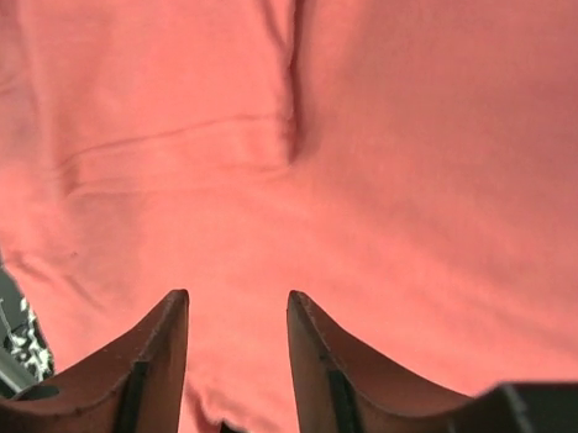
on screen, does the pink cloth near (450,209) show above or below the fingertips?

Above.

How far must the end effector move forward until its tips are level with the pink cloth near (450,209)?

5.2 centimeters.

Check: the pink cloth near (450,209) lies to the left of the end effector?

No.

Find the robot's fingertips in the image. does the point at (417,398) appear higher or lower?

Lower.

